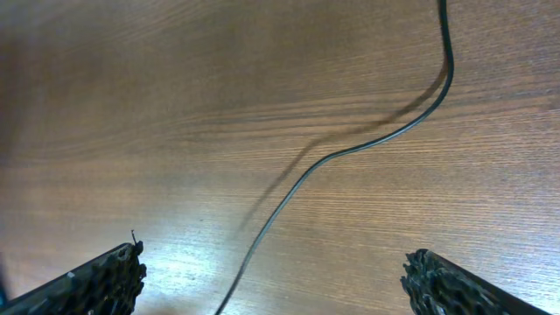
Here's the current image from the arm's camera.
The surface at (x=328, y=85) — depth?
Around 293mm
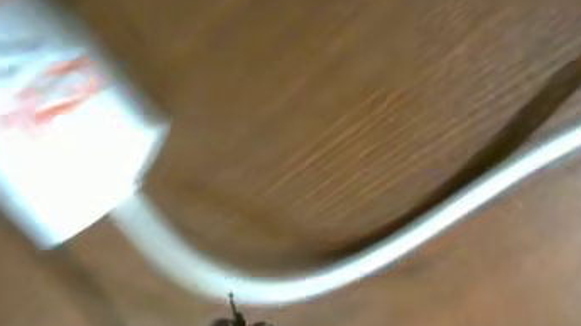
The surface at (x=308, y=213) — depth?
Around 241mm
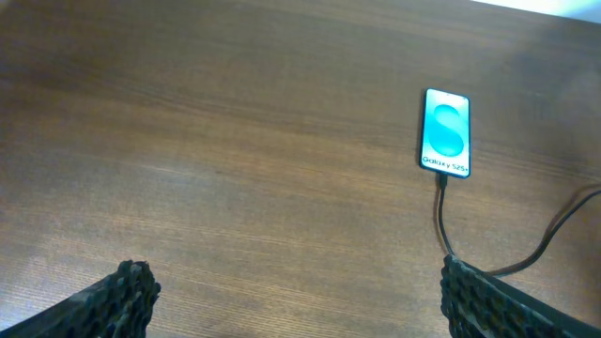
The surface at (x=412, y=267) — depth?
Around 389mm
